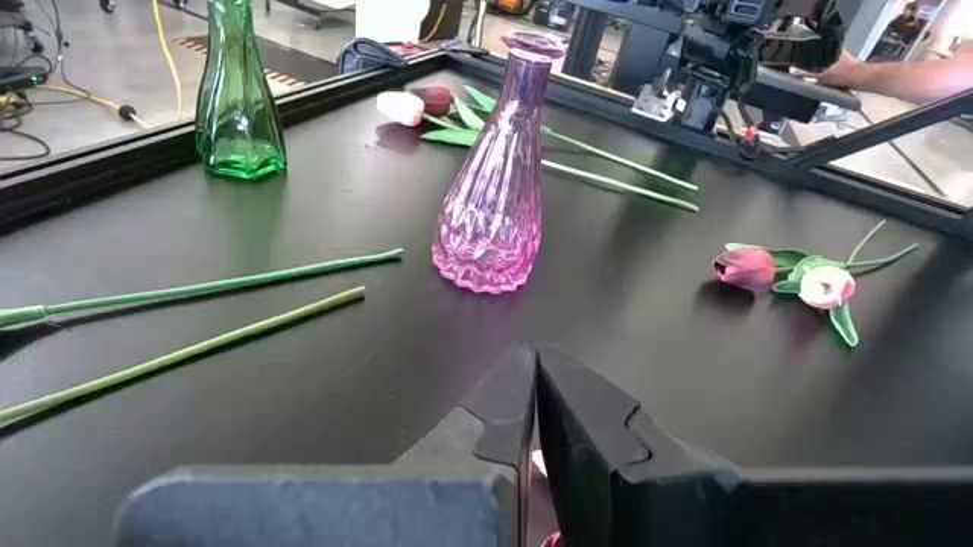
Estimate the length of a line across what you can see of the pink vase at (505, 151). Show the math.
Actual size: about 15.0 cm
Edges: (476, 292), (530, 35)
Size in pixels = sqrt((530 - 476)^2 + (292 - 35)^2) = 263 px
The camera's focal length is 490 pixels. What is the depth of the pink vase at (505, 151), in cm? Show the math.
Depth = focal length * actual size / size in pixels = 490 * 15.0 / 263 = 27.9 cm
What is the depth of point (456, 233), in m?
0.303
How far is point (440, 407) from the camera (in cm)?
23.4
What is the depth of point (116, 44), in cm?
274.3
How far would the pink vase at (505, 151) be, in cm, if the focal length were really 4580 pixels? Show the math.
Depth = focal length * actual size / size in pixels = 4580 * 15.0 / 263 = 261.2 cm
